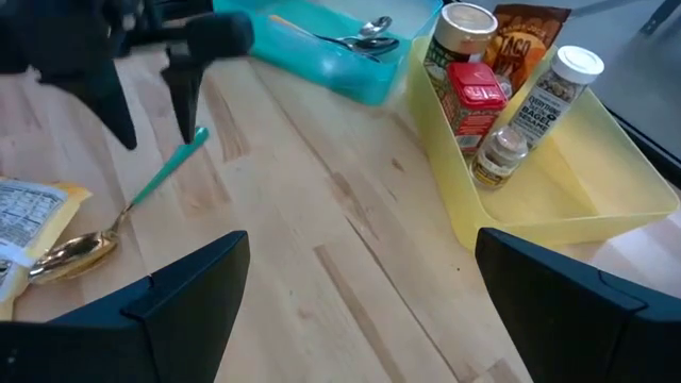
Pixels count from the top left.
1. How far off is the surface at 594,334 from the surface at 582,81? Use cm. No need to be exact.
About 34 cm apart.
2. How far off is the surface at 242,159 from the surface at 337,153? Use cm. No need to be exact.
About 10 cm apart.
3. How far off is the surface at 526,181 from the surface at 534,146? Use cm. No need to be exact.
About 5 cm apart.
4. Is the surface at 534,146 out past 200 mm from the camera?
Yes.
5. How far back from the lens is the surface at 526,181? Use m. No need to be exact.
I'd estimate 0.38 m.
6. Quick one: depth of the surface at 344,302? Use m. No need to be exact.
I'd estimate 0.29 m.
